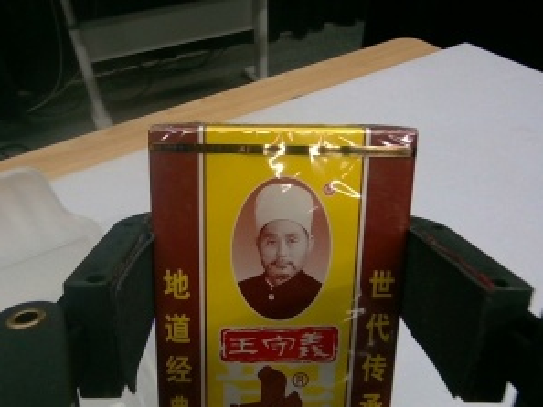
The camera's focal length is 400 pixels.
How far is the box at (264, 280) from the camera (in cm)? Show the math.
Actual span ≈ 5.4 cm
Edges: (156, 280), (401, 280)
Span in pixels = 401 - 156 = 245 px
Depth = focal length · actual span / span in pixels = 400 · 5.4 / 245 = 8.8 cm
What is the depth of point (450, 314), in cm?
7.3
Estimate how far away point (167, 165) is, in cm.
8.2
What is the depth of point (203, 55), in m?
1.850
